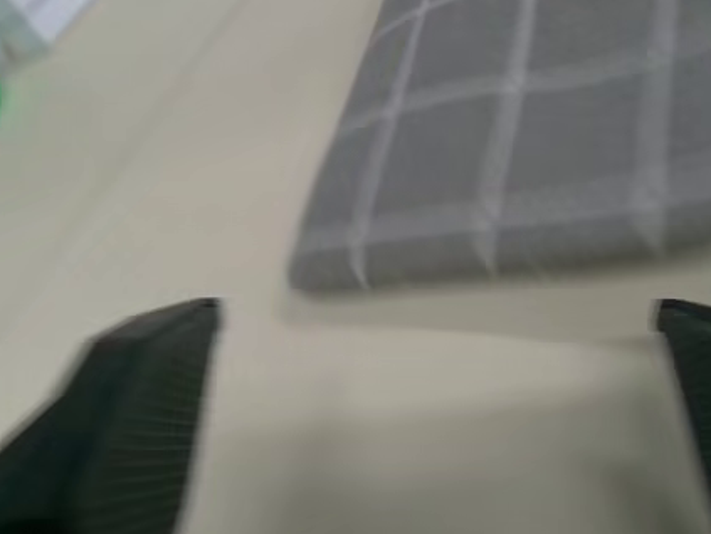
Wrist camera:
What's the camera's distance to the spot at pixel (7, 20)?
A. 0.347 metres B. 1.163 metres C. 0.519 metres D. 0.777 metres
C
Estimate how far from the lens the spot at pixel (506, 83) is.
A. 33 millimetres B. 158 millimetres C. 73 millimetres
B
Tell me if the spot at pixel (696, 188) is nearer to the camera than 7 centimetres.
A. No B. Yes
A
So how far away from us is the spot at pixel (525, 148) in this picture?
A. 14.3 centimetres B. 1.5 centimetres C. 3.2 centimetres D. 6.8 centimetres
A
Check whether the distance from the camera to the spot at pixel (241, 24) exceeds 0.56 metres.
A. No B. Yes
A
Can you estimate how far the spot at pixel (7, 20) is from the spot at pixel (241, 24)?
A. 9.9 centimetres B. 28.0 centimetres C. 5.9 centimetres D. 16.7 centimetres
B
